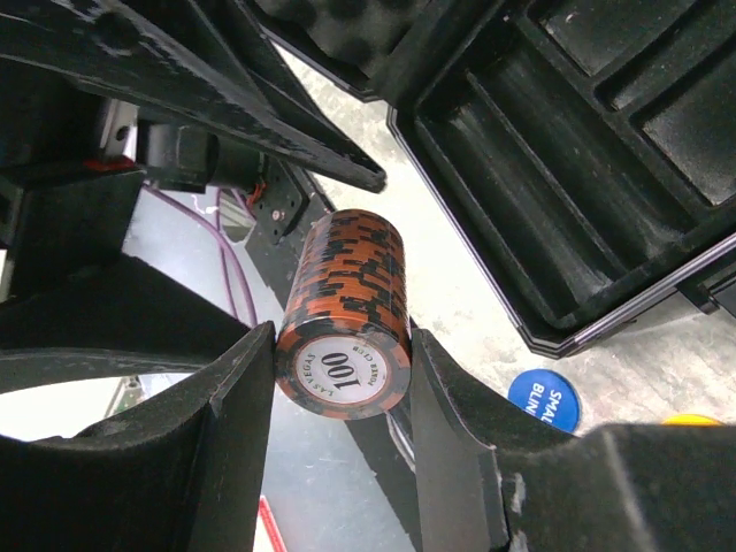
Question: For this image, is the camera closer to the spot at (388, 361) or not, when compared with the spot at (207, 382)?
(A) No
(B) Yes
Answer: A

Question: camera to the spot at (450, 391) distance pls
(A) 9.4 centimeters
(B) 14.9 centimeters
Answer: A

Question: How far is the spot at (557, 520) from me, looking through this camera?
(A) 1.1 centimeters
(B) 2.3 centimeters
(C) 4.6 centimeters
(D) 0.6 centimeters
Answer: C

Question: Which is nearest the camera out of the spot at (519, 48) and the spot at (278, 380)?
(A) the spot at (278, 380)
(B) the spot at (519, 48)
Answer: A

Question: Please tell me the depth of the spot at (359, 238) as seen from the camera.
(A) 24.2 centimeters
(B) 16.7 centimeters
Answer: B

